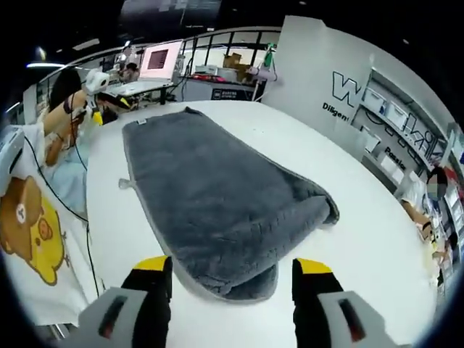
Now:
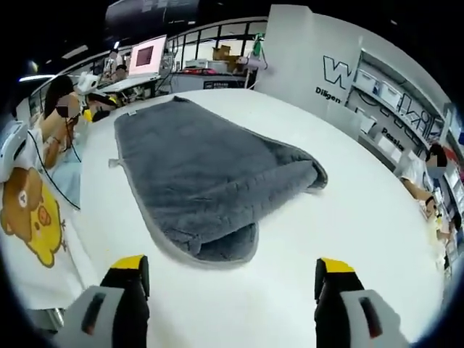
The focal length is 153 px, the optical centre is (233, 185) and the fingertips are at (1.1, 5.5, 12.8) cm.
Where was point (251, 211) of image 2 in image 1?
[274, 254]
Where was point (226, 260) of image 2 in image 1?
[251, 298]
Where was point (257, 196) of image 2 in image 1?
[280, 238]
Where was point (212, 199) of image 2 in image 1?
[237, 241]
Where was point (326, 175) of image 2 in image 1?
[338, 212]
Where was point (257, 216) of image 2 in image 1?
[279, 257]
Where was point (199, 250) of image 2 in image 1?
[228, 292]
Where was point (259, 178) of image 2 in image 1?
[280, 217]
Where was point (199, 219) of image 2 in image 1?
[228, 263]
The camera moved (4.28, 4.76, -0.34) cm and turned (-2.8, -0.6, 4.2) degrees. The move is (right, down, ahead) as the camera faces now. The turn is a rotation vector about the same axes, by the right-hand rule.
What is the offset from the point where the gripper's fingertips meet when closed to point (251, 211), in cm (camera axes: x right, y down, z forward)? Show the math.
Match in image 1: (274, 254)
Lens distortion: too large to triangulate
Estimated depth ~ 20.2 cm
Right of the camera = (x - centre x) * depth / focal length = (251 - 233) * 20.2 / 153 = 2.4 cm
Down from the camera = (y - centre y) * depth / focal length = (211 - 185) * 20.2 / 153 = 3.4 cm
Offset = (right, down, depth) - fingertips = (2.4, 3.4, 20.2) - (1.1, 5.5, 12.8) = (1.3, -2.1, 7.4) cm
Between the fingers? no
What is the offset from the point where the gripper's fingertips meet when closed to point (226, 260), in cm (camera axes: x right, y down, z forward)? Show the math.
Match in image 1: (251, 298)
Lens distortion: too large to triangulate
Estimated depth ~ 16.3 cm
Right of the camera ~ -0.8 cm
Down from the camera ~ 8.7 cm
Offset = (right, down, depth) - fingertips = (-0.8, 8.7, 16.3) - (1.1, 5.5, 12.8) = (-1.9, 3.2, 3.5) cm
Between the fingers? no
